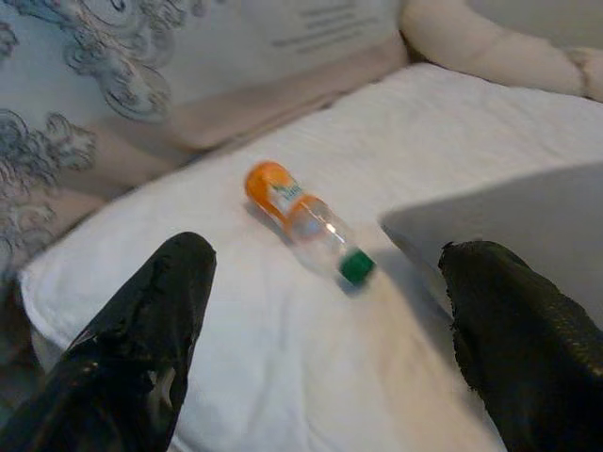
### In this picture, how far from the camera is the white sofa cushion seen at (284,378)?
0.310 m

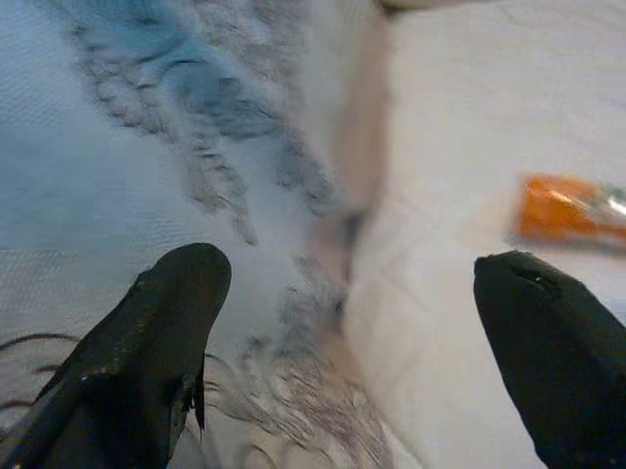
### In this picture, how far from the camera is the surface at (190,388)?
0.079 m

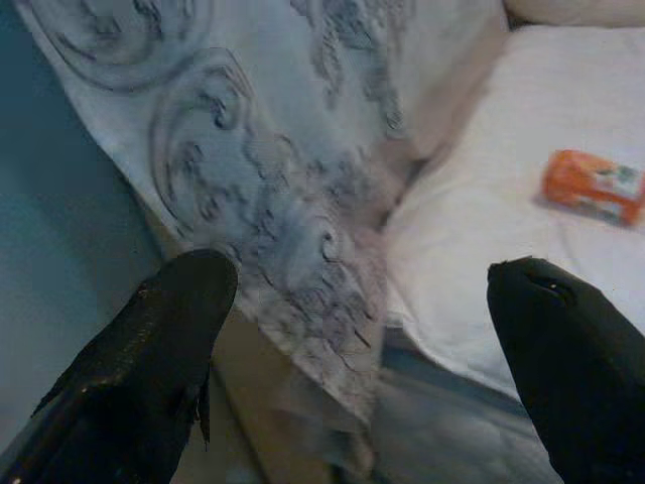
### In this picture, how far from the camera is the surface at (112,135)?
0.197 m

